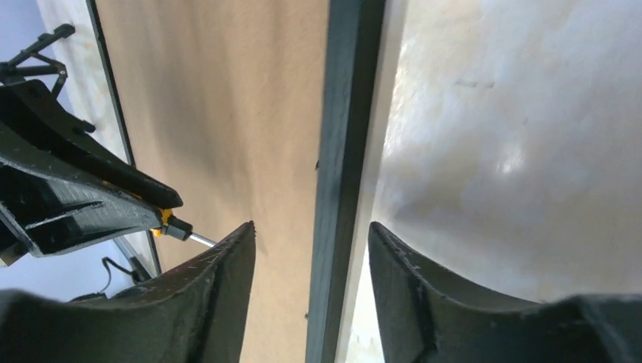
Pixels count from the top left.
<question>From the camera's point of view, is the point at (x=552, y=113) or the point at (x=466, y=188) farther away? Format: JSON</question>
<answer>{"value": "point at (x=466, y=188)"}</answer>
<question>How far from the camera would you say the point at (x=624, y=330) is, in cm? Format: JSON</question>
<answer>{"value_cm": 3.2}</answer>
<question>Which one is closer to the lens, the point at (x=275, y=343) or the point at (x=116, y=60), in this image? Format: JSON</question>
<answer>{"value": "point at (x=275, y=343)"}</answer>
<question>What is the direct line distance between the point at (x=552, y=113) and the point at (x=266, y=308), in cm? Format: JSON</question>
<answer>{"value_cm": 24.4}</answer>
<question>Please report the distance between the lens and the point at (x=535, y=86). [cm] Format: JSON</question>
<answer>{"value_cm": 9.5}</answer>
